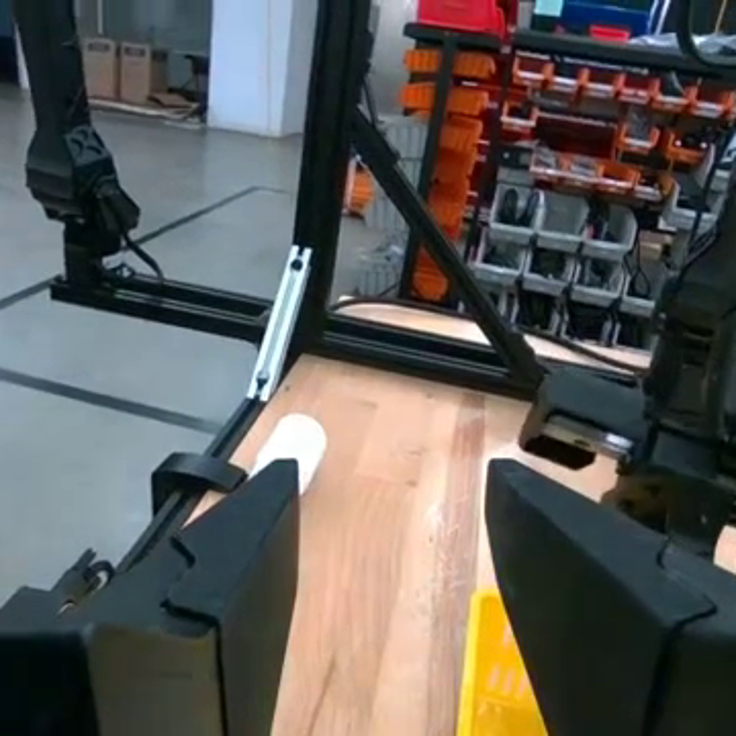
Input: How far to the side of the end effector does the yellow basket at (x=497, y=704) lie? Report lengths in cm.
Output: right by 7.0 cm
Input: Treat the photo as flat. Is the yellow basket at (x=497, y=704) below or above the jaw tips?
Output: below
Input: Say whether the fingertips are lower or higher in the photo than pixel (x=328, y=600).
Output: higher
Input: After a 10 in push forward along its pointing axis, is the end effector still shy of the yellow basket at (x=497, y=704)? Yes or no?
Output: no
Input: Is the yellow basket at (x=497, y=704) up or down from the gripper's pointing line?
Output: down
